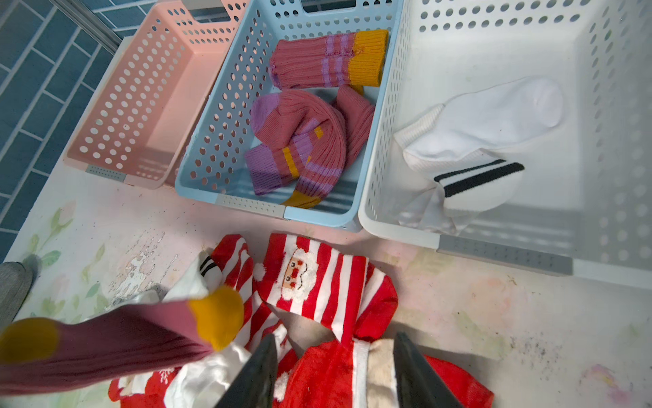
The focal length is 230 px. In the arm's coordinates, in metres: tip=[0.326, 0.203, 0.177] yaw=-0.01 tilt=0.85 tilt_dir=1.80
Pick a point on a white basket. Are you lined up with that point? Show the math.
White basket: at (576, 217)
Where the gripper would land, going straight down: (368, 320)
Error right in the picture ≈ 0.205 m
Error up in the picture ≈ 0.089 m
Picture right, in the arm's axes = (cos(yaw), sin(yaw)) = (cos(-0.01), sin(-0.01)) = (1.000, -0.010)
Picture up, in the arm's axes = (-sin(yaw), cos(yaw)) = (0.010, 1.000)
Move = error right × picture right + error up × picture up = 0.205 × (1.000, -0.010) + 0.089 × (0.010, 1.000) = (0.206, 0.087) m
New position = tip + move = (0.326, 0.203) + (0.206, 0.087) = (0.532, 0.290) m
Distance to move = √(0.206² + 0.087²) = 0.224 m
Lined up (within 0.02 m)? 0.224 ≥ 0.02, so no
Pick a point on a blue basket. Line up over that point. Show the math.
Blue basket: at (214, 179)
Where the gripper would land, going straight down: (368, 320)
Error right in the picture ≈ -0.189 m
Error up in the picture ≈ 0.155 m
Picture right, in the arm's axes = (cos(yaw), sin(yaw)) = (cos(-0.01), sin(-0.01)) = (1.000, -0.010)
Picture up, in the arm's axes = (-sin(yaw), cos(yaw)) = (0.010, 1.000)
Move = error right × picture right + error up × picture up = -0.189 × (1.000, -0.010) + 0.155 × (0.010, 1.000) = (-0.187, 0.157) m
New position = tip + move = (0.326, 0.203) + (-0.187, 0.157) = (0.139, 0.360) m
Distance to move = √((-0.187)² + 0.157²) = 0.244 m
Already lined up (within 0.02 m)? 0.244 ≥ 0.02, so no
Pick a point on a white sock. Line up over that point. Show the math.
White sock: at (496, 118)
Where the gripper would land, going straight down: (368, 320)
Error right in the picture ≈ 0.157 m
Error up in the picture ≈ 0.203 m
Picture right, in the arm's axes = (cos(yaw), sin(yaw)) = (cos(-0.01), sin(-0.01)) = (1.000, -0.010)
Picture up, in the arm's axes = (-sin(yaw), cos(yaw)) = (0.010, 1.000)
Move = error right × picture right + error up × picture up = 0.157 × (1.000, -0.010) + 0.203 × (0.010, 1.000) = (0.159, 0.201) m
New position = tip + move = (0.326, 0.203) + (0.159, 0.201) = (0.485, 0.404) m
Distance to move = √(0.159² + 0.201²) = 0.256 m
Already lined up (within 0.02 m)? 0.256 ≥ 0.02, so no
